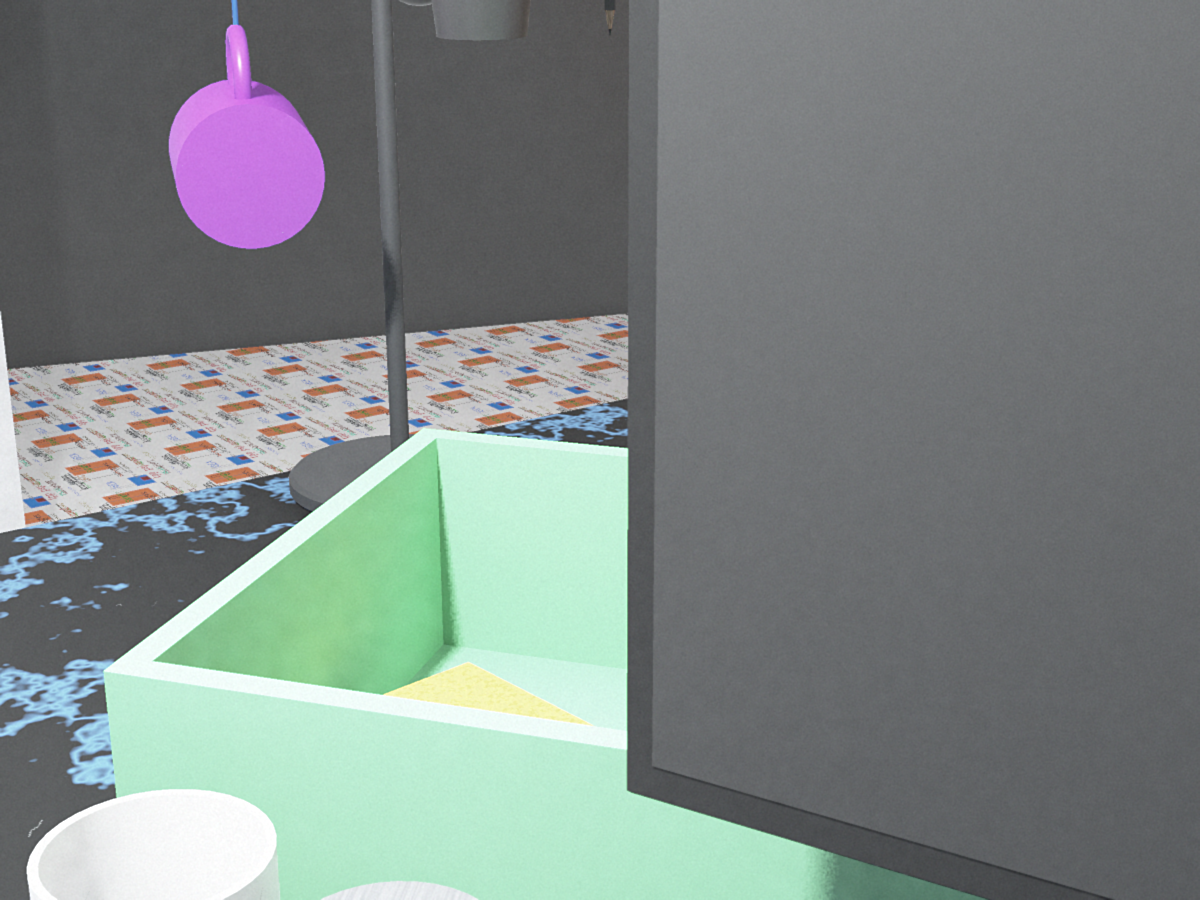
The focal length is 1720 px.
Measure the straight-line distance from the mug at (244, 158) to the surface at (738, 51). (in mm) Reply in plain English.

The 3D distance between the mug at (244, 158) and the surface at (738, 51) comes to 586 mm.

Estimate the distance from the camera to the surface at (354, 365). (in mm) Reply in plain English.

Relative to the camera, the surface at (354, 365) sits at a depth of 3644 mm.

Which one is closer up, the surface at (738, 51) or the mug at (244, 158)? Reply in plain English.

Of the surface at (738, 51) and the mug at (244, 158), the camera is closer to the surface at (738, 51).

